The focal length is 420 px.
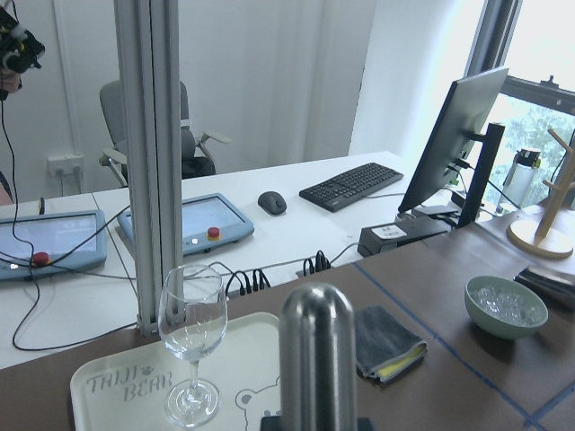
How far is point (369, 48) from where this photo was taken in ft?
7.177

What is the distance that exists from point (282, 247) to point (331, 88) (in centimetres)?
162.0

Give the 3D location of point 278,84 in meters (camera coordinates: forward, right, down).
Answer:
(2.759, -0.060, -0.879)

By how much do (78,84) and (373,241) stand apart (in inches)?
74.66

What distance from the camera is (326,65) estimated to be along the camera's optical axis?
2.430 meters

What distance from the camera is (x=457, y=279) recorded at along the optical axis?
85.6 cm

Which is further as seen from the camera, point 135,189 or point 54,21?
point 54,21

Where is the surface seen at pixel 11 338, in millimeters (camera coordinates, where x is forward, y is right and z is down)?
(734, -488, 212)

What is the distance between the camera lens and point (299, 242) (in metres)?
1.104

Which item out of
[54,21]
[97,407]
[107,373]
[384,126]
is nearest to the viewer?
[97,407]

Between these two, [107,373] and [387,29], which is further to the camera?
[387,29]

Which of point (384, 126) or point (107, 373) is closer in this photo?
point (107, 373)

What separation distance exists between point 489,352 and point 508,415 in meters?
0.119

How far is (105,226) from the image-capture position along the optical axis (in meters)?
1.038

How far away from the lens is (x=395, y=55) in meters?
2.321

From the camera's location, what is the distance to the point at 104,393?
54.0 cm

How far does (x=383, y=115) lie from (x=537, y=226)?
1.552 m

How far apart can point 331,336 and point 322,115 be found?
8.303ft

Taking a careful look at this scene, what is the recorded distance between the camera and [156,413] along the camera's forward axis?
525 millimetres

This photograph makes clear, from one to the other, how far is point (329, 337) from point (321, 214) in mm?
1149

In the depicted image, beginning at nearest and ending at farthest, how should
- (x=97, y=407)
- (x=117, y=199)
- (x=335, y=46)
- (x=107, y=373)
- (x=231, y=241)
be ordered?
(x=97, y=407), (x=107, y=373), (x=231, y=241), (x=117, y=199), (x=335, y=46)

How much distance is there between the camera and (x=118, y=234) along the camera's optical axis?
1.050 m

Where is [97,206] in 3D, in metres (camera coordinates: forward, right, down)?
(1.151, -0.525, -0.033)
